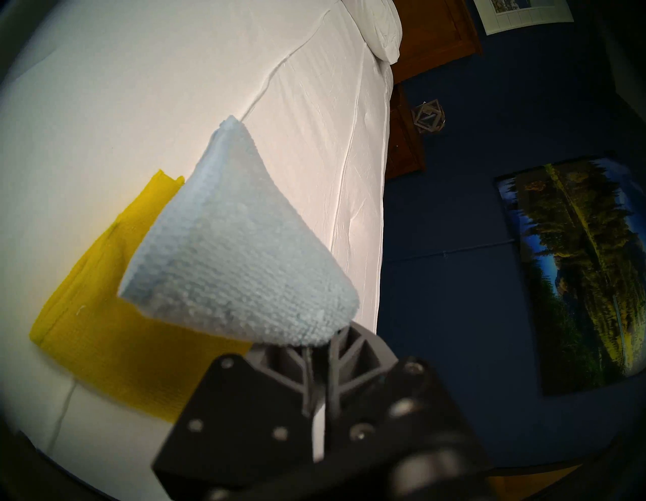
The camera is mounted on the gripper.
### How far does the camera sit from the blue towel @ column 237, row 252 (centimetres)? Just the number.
7.7

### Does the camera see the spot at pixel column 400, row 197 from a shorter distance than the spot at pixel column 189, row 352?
no

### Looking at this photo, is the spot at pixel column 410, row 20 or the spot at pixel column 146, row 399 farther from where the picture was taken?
spot at pixel column 410, row 20

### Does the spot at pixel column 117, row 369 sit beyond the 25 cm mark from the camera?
no

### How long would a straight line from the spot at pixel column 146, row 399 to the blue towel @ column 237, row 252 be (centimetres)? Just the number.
12.2

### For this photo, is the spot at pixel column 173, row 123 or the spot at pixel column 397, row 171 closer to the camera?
spot at pixel column 173, row 123

